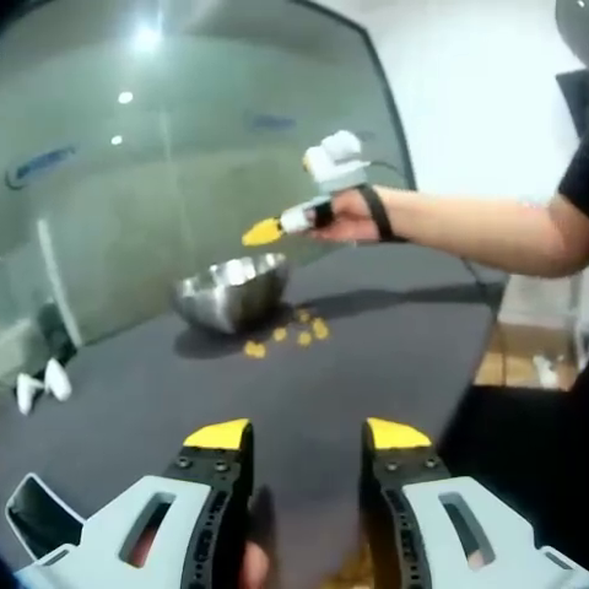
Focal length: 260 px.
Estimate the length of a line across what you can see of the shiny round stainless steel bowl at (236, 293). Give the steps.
True size: about 16.1 cm
Opposite edges: (180, 314), (288, 278)
Size in pixels = sqrt((288 - 180)^2 + (314 - 278)^2) = 114 px
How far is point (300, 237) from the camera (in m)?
0.933
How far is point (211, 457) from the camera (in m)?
0.076
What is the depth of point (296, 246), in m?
0.927
